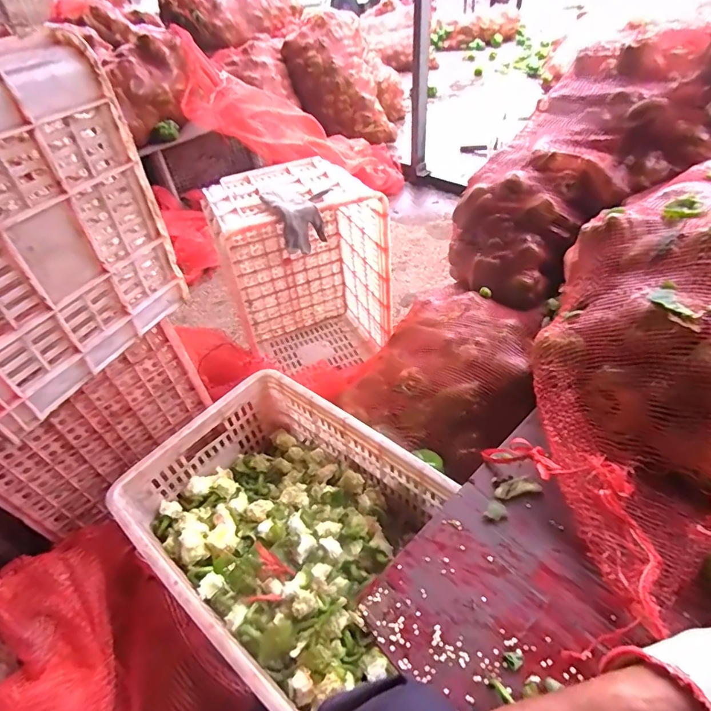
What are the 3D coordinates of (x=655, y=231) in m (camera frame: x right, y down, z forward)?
(0.392, -0.162, 0.561)

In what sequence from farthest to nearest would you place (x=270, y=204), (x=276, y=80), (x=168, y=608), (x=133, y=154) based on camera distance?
(x=276, y=80), (x=270, y=204), (x=168, y=608), (x=133, y=154)

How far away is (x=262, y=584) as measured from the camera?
0.621 meters

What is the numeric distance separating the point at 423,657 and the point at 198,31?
8.643 feet

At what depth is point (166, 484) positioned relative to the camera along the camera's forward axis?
2.507ft

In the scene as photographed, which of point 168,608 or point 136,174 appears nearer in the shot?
point 136,174

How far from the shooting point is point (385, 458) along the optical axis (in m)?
0.718

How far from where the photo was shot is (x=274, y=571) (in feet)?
2.072

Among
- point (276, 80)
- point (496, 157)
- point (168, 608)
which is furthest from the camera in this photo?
point (276, 80)

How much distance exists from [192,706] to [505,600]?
402 mm

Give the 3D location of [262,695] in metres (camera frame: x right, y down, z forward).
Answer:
(-0.105, 0.383, 0.483)

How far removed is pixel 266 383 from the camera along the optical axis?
0.838 metres

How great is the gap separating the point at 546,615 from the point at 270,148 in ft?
5.954

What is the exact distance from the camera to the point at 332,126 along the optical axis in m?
2.184

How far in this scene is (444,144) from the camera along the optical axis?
224.4 cm

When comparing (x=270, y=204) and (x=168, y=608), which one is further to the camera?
(x=270, y=204)

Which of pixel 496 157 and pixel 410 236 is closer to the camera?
pixel 496 157

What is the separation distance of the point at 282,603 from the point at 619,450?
49.3 centimetres

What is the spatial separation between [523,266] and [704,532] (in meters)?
0.532

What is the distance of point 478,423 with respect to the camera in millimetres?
767

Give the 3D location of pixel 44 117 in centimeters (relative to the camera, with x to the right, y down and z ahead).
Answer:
(-29.6, -22.6, 40.8)

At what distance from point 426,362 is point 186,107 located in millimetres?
1444

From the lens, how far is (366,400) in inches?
34.75
